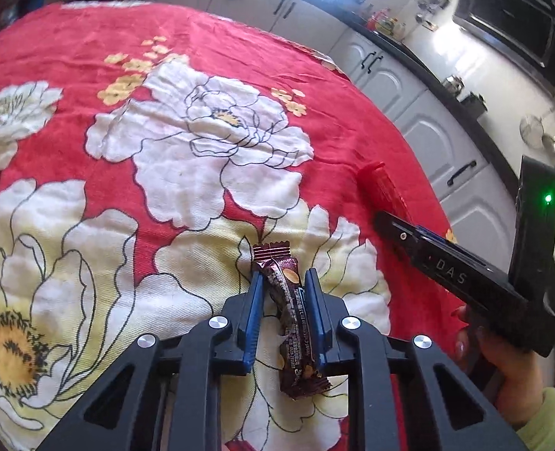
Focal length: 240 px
Question: I want to know how far the spot at pixel [131, 125] is from the camera. No need to be exact. Spell it out.
Answer: One hundred thirteen millimetres.

Question: Taking 270 millimetres as the threshold, is the spot at pixel [363, 103] beyond it from the camera?
Answer: Yes.

Question: How far does the spot at pixel [389, 46] lie from the point of view of this shot? No need to be exact. Spell it out.
Answer: Seven hundred eighty-one millimetres.

